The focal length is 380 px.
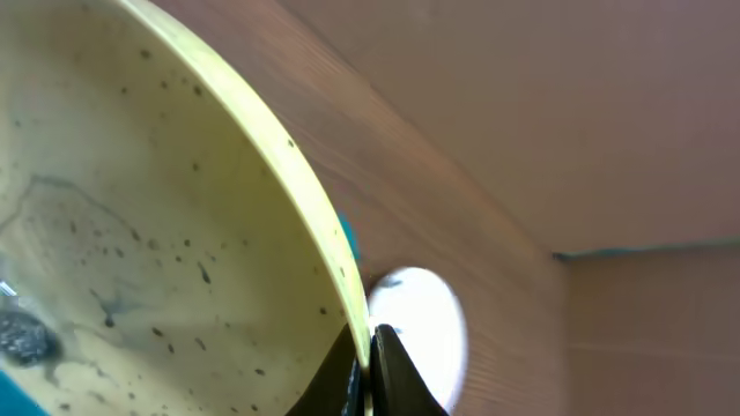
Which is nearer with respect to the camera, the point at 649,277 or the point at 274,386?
the point at 274,386

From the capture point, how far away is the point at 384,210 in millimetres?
472

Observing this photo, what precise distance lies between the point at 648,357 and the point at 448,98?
2.068 ft

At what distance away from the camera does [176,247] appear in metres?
0.12

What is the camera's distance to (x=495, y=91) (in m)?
0.48

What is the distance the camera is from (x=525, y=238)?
73.4cm

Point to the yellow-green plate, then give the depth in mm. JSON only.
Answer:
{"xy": [138, 208], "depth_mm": 116}

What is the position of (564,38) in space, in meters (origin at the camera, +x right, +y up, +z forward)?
(0.215, 0.182, 0.403)

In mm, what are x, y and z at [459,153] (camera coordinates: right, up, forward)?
(148, 85, 596)

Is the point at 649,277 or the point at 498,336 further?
the point at 649,277

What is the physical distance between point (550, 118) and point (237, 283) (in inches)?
19.70

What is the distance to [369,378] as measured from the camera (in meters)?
0.07

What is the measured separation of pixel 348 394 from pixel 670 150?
24.34 inches

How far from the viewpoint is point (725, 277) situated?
666 millimetres

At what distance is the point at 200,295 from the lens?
122 millimetres

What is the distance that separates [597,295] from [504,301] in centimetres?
29.3

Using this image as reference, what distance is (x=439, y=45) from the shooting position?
44.1 centimetres

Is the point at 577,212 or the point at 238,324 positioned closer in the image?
the point at 238,324
